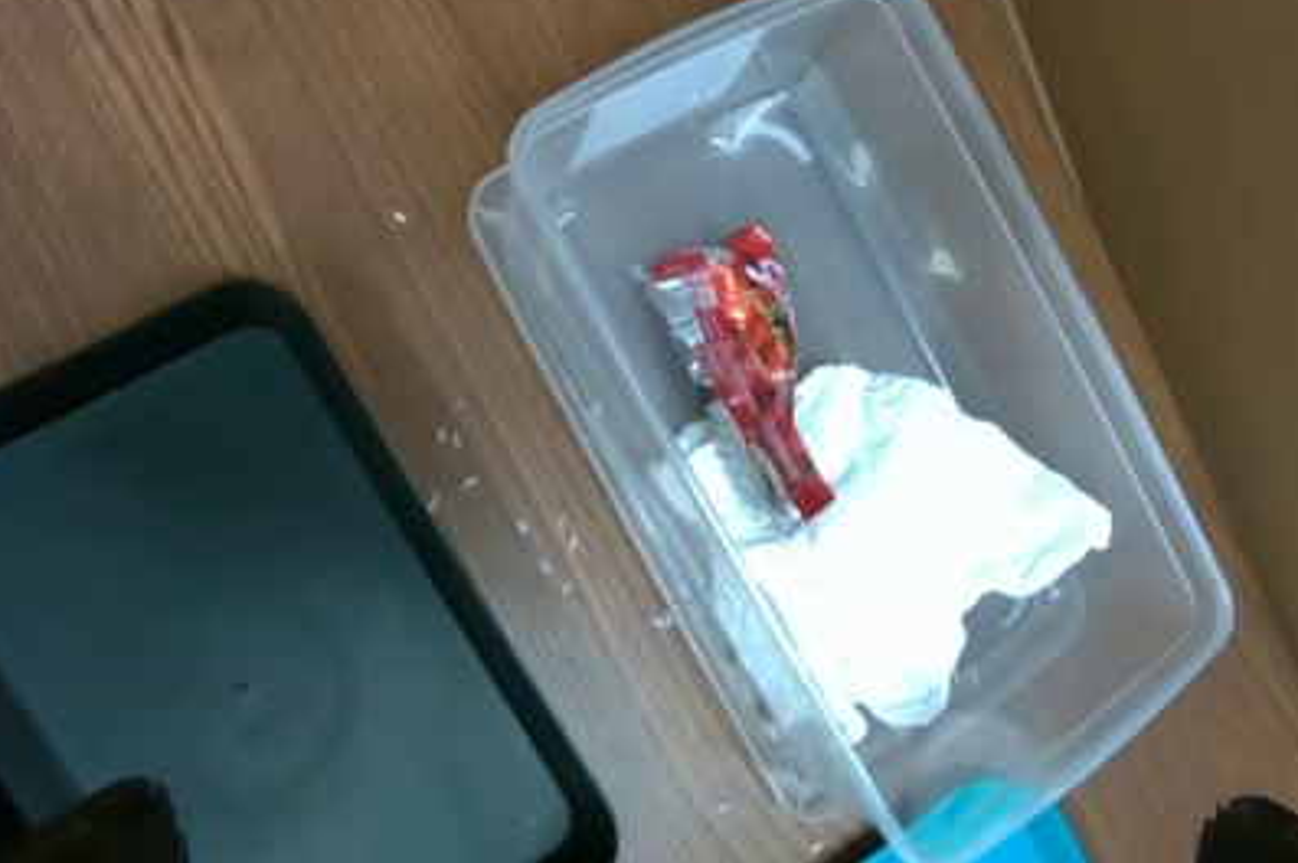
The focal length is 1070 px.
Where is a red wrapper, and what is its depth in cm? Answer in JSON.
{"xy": [717, 286], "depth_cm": 46.5}
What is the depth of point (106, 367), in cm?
40.2
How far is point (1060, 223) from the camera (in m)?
0.572
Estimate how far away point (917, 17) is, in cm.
42.4
